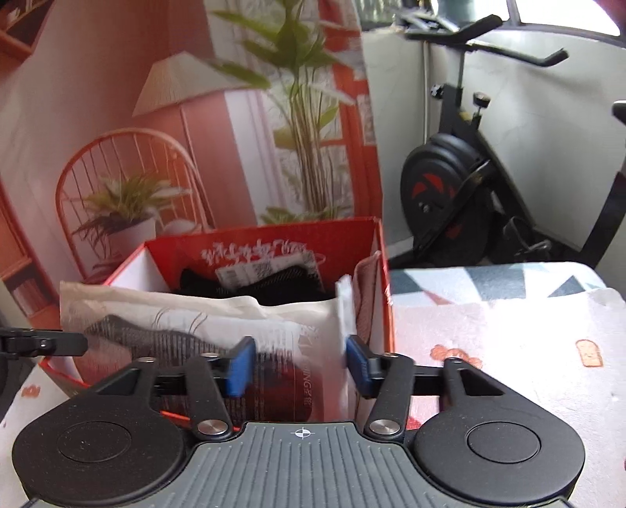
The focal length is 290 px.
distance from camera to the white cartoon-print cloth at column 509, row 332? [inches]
about 11.0 inches

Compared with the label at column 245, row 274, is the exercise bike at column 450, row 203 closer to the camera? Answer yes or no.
no

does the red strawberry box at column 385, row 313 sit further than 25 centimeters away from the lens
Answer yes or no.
no

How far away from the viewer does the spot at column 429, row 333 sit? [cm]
about 31.5 centimeters

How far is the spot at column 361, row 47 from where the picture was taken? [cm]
about 60.1 centimeters

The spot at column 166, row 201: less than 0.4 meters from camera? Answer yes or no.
no

